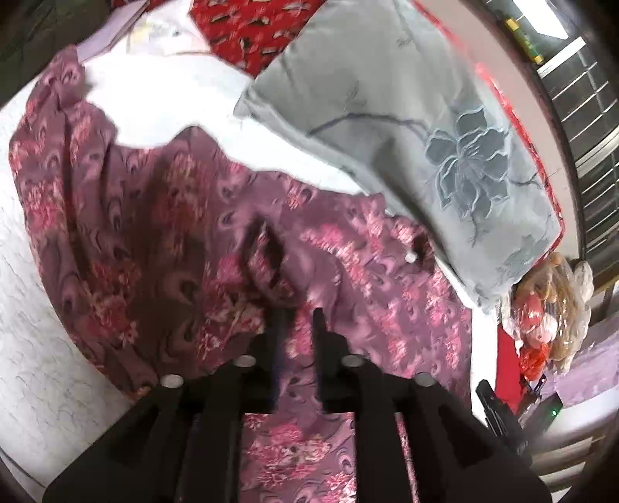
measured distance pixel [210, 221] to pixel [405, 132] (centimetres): 23.0
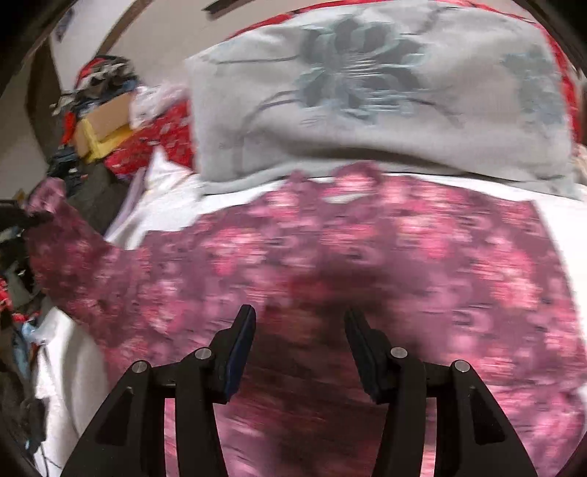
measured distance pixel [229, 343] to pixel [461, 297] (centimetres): 13.9
